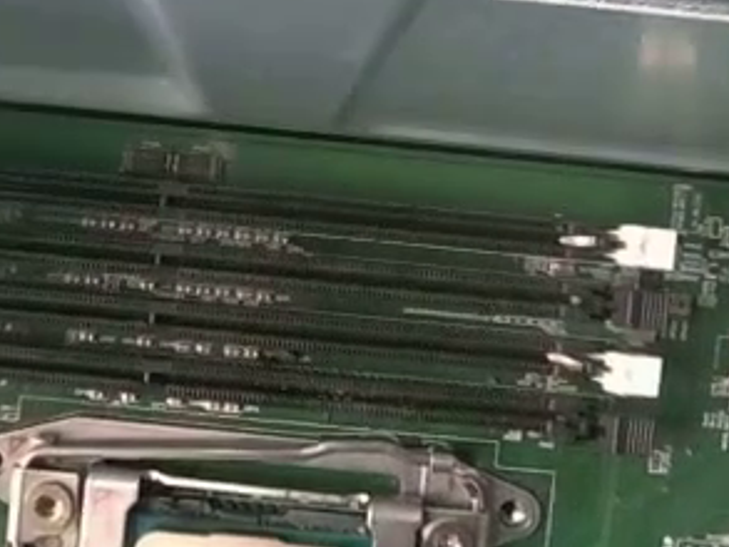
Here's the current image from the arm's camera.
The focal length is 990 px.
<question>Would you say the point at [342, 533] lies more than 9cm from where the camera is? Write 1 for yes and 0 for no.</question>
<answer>1</answer>
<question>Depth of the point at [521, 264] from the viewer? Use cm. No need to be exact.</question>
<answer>18cm.</answer>
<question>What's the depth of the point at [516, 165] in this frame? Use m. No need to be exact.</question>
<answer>0.18m.</answer>
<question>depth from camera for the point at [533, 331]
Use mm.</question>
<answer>177mm.</answer>
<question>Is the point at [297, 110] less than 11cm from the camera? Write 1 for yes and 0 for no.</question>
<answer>0</answer>
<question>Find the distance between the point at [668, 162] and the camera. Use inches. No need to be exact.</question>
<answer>7in.</answer>
